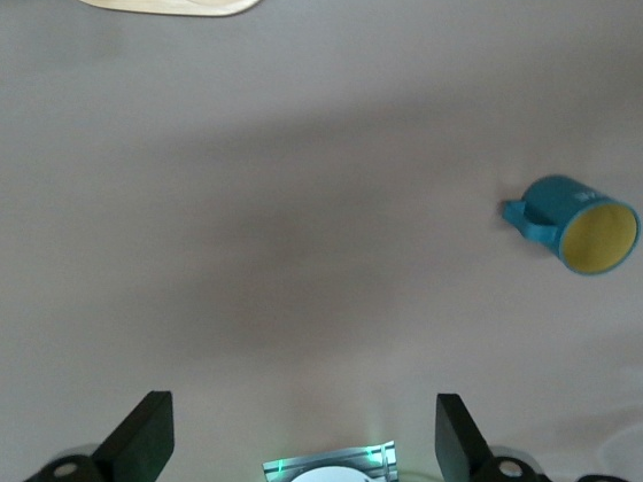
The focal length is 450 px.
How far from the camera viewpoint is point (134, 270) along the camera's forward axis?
512mm

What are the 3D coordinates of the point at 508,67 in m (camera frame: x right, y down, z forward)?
(0.188, -0.176, 0.438)

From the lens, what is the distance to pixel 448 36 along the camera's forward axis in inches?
16.66

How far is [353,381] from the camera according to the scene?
0.601 meters

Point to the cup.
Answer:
(576, 226)

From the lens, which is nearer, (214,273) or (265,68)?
(265,68)

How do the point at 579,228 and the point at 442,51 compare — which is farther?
the point at 579,228

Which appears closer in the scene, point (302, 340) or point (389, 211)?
point (389, 211)

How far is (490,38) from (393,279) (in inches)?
11.04

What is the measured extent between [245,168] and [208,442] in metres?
0.404

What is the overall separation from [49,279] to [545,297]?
0.599 m

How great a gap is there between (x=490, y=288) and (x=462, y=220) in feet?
0.344

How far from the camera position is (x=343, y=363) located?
1.925ft

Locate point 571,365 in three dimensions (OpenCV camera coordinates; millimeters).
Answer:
(350, 175, 612)

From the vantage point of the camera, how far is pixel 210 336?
0.557 metres

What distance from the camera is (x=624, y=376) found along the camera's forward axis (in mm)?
627

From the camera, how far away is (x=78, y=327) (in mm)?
541

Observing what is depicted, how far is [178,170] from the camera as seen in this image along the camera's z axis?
0.466 metres
